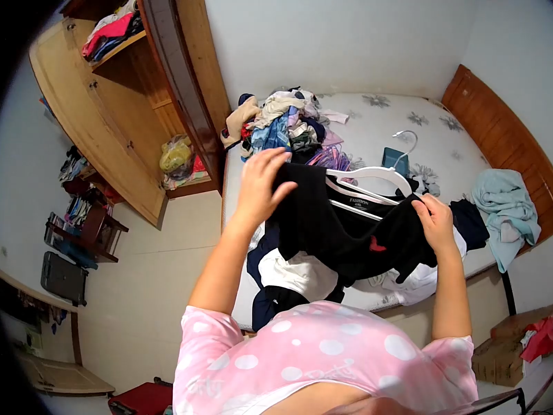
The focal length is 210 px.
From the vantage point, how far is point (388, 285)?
87.2 centimetres

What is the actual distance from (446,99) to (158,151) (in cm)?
303.4

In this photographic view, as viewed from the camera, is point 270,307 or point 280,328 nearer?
point 280,328

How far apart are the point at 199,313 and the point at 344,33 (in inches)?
81.60

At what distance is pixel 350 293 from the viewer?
89.0 cm

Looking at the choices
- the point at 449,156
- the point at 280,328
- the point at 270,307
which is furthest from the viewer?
the point at 449,156

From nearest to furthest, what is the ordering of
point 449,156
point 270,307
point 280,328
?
point 280,328
point 270,307
point 449,156

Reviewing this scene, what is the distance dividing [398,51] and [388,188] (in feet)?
4.81

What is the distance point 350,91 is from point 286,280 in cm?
178.9

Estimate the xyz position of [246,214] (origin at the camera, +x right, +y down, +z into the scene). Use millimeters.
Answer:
(-54, 12, 384)

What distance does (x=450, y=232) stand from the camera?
28.4 cm

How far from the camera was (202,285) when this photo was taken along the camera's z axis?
1.239 feet

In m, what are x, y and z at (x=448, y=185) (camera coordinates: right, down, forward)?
(1.157, -0.164, 1.086)

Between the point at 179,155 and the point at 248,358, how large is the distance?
1834mm

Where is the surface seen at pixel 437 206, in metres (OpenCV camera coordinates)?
(0.276, -0.003, 0.290)

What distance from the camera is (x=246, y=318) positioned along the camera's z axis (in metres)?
0.90

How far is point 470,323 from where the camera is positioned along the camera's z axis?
241 millimetres

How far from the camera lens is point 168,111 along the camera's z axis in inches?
70.22

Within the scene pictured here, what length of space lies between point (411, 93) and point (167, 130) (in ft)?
8.41

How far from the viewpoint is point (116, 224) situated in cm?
205.9

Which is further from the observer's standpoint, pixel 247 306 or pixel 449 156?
pixel 449 156

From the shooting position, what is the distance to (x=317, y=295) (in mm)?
848
